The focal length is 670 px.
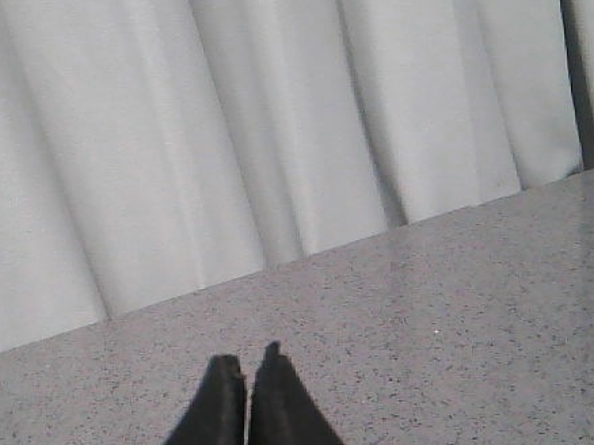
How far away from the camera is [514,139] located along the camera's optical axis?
747 mm

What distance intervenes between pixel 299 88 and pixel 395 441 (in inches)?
13.31

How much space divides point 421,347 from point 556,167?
1.272 ft

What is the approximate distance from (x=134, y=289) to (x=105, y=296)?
0.095 ft

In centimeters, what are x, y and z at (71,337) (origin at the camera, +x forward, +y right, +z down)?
(58.5, -20.1, 10.2)

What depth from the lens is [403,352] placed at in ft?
1.553

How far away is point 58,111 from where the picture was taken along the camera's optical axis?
0.571 metres

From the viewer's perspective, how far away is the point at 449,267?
1.912ft

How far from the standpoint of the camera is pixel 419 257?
24.11 inches

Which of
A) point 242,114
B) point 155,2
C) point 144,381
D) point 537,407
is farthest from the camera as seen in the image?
point 242,114

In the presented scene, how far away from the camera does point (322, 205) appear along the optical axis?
0.655 meters

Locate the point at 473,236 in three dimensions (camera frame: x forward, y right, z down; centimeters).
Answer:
(63.2, 16.2, 1.3)

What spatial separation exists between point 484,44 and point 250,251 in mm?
322

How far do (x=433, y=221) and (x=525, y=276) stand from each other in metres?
0.150

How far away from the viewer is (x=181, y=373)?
1.629 feet

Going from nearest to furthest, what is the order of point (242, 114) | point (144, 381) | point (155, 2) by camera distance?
point (144, 381)
point (155, 2)
point (242, 114)

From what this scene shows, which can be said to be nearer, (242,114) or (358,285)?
(358,285)

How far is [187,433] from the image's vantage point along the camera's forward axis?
0.085 m

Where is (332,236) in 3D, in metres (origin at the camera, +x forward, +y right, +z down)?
(0.670, 0.036, 0.014)

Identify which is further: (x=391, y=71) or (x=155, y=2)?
(x=391, y=71)

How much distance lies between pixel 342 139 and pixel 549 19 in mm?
255

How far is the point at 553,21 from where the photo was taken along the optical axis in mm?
709
